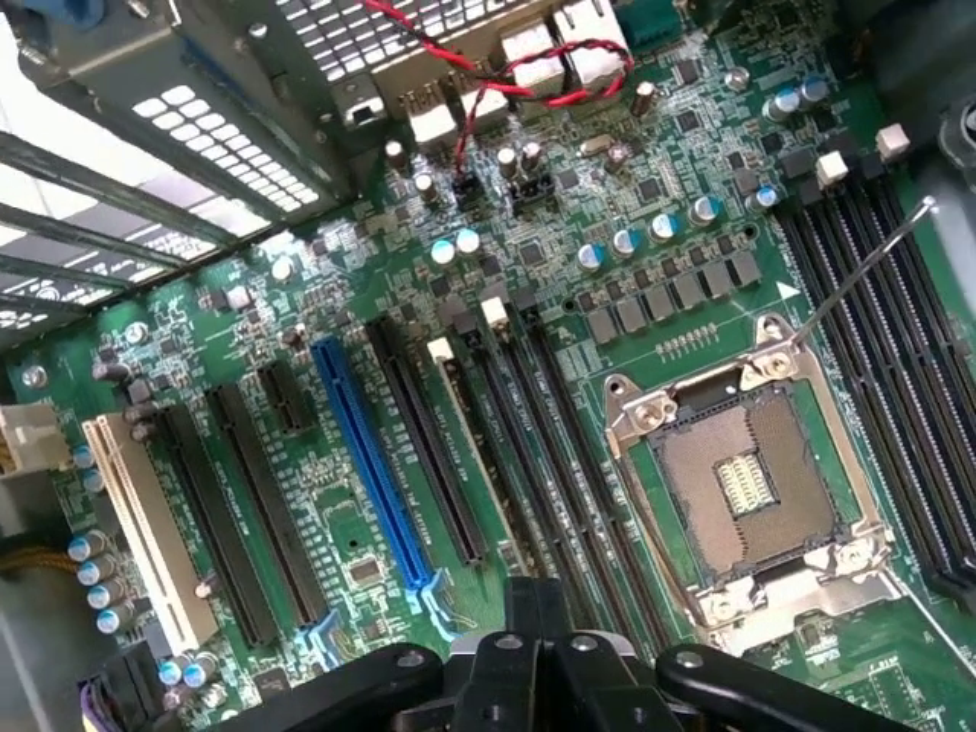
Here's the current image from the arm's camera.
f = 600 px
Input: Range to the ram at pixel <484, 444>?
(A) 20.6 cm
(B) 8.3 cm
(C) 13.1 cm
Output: (A)
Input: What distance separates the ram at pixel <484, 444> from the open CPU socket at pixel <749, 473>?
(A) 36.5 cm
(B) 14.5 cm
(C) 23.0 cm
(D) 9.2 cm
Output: (D)
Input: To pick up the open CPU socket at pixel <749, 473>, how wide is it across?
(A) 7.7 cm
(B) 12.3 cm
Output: (A)
